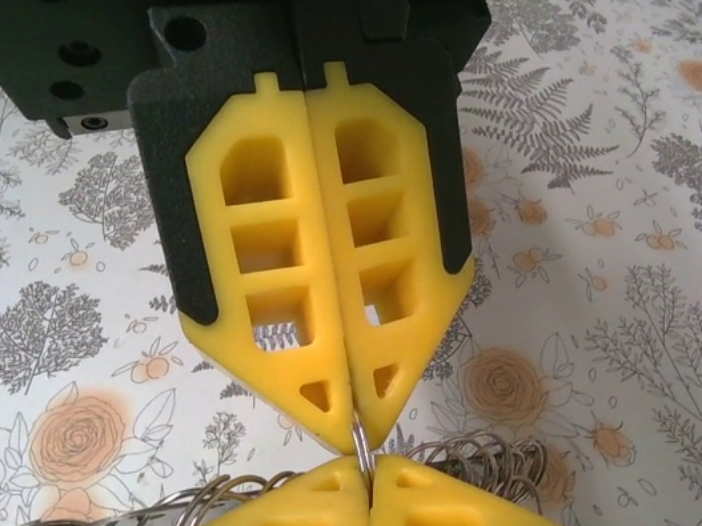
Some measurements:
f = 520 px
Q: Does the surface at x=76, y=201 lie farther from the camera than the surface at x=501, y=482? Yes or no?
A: yes
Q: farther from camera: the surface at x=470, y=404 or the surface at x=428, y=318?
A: the surface at x=470, y=404
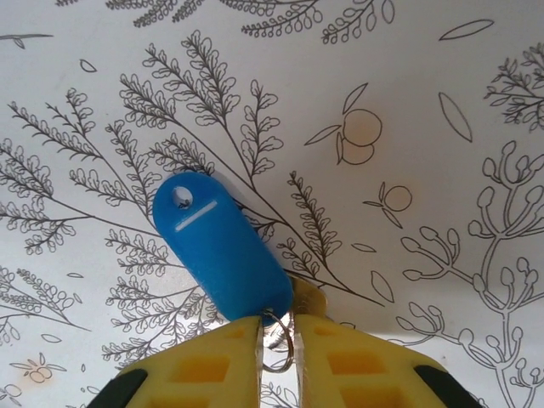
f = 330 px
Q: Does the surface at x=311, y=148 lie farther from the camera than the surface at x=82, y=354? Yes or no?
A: no
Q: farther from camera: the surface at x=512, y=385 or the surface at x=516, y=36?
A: the surface at x=512, y=385
